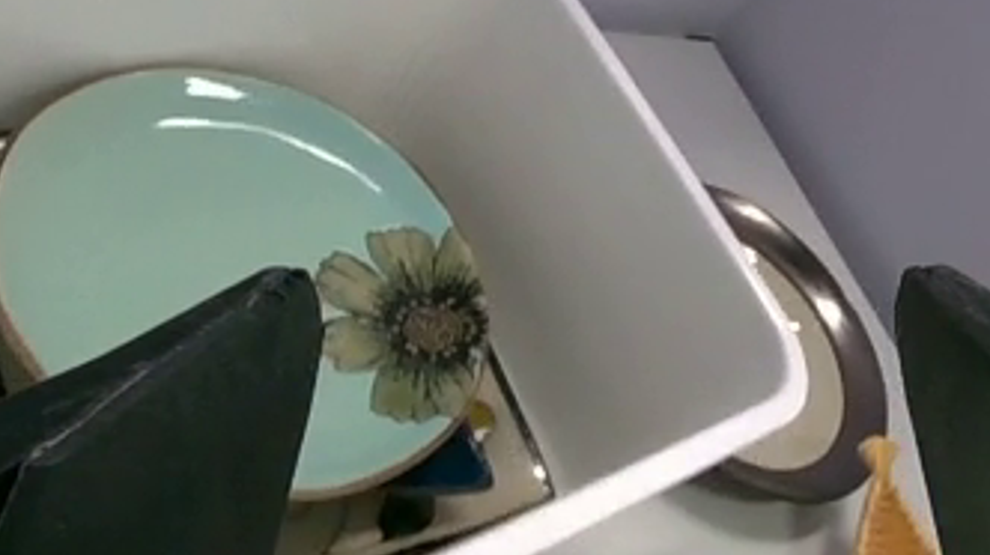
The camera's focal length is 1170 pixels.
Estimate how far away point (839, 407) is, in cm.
72.3
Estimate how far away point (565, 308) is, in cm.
54.9
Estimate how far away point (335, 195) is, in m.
0.501
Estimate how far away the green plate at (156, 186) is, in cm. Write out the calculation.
Physical size ≈ 19.2 cm
Edges: (8, 155), (476, 379)
Apparent size = sqrt((476 - 8)^2 + (379 - 155)^2) = 519 px
Distance from the camera = focal length * physical size / apparent size = 1170 * 19.2 / 519 = 43.3 cm
